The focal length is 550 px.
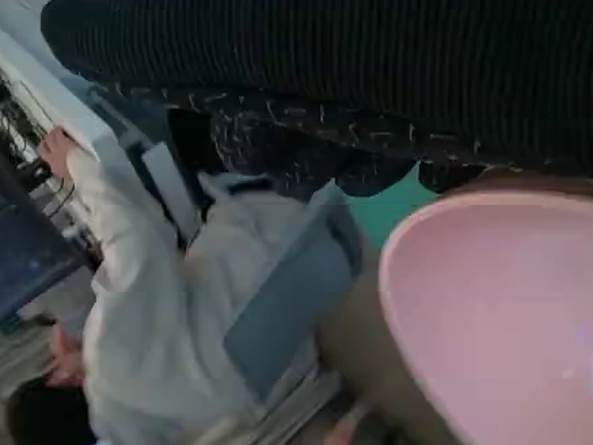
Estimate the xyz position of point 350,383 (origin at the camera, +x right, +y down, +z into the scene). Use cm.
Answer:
(35.0, 103.6, 346.8)

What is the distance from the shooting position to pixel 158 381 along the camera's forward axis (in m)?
0.98

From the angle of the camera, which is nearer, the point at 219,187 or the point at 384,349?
the point at 219,187

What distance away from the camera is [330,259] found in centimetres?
113.2

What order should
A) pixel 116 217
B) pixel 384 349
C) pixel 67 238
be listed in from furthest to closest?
pixel 384 349 > pixel 67 238 > pixel 116 217

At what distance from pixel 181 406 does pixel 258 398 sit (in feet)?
0.48

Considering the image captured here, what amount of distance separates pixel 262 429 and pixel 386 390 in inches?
37.06

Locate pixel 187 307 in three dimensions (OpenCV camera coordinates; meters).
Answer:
(-0.200, 0.157, 1.005)

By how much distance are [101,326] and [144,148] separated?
0.36 meters

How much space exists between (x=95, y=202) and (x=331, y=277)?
1.629 feet

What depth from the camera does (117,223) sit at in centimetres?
94.1

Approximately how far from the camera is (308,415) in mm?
3485

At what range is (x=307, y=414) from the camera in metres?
3.48

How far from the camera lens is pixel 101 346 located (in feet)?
3.13

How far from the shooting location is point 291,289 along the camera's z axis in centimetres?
103.7

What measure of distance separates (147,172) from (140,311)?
29.7 cm

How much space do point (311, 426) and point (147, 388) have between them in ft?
8.88

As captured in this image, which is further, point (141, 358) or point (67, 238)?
point (67, 238)

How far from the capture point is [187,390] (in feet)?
3.23

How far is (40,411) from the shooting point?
3.799 ft

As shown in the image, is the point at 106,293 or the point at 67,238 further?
the point at 67,238

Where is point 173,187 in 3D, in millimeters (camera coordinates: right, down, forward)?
(-257, -71, 1144)

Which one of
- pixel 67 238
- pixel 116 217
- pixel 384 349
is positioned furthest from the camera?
pixel 384 349
